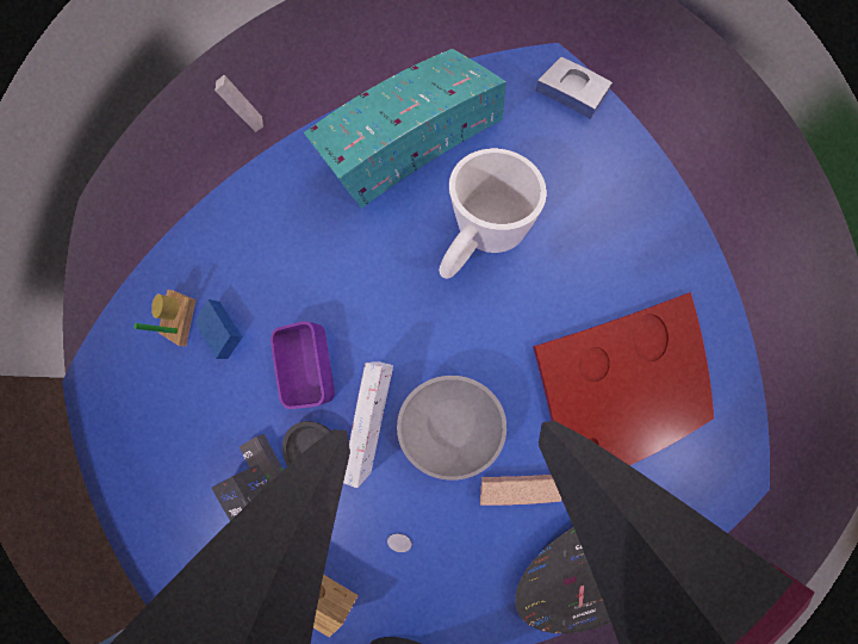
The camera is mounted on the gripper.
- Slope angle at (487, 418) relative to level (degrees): 40 deg
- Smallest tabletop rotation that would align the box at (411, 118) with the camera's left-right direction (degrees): 36 deg
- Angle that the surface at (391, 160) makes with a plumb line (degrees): 0 deg
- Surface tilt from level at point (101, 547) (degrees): 90 deg
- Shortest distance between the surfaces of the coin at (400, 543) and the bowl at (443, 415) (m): 0.09 meters
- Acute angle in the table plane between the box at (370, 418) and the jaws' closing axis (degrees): 76 deg
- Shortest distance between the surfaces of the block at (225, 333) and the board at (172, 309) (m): 0.03 meters
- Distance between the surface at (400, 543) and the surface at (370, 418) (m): 0.15 meters
